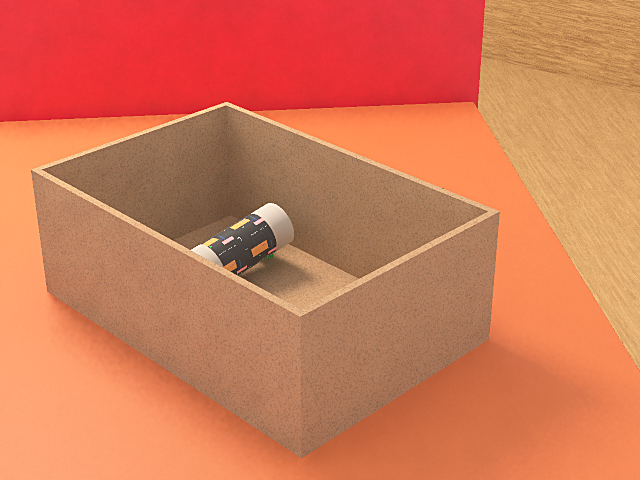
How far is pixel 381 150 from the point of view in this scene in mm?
2376

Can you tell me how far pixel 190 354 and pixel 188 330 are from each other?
0.131 feet

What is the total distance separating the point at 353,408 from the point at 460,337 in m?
0.229

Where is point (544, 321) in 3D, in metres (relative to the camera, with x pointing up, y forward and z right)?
(-0.128, 1.799, 0.352)

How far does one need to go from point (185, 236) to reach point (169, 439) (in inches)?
22.47

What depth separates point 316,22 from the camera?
97.82 inches

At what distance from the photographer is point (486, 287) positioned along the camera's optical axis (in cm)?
169.6

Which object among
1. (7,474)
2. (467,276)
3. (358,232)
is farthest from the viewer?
(358,232)

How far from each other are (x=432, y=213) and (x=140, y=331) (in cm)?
47.2

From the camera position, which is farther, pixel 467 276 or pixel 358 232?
pixel 358 232

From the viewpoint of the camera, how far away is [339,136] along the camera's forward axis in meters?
2.441

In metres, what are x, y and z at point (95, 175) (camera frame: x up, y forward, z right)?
(0.104, 1.855, -0.363)

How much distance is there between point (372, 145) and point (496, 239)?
2.525ft

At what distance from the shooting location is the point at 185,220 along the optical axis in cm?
203.4

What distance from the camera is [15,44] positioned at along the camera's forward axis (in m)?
2.434

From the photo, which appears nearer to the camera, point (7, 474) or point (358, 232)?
point (7, 474)

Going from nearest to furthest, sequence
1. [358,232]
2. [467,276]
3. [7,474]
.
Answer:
[7,474]
[467,276]
[358,232]

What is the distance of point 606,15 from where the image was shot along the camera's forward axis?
520.3 centimetres

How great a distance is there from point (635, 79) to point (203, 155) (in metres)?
3.670

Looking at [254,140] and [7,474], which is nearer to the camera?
[7,474]

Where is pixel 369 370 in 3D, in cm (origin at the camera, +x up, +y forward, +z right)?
(-17.6, 155.0, 6.7)

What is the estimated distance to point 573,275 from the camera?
6.316ft

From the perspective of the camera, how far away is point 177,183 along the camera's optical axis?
199.0 centimetres
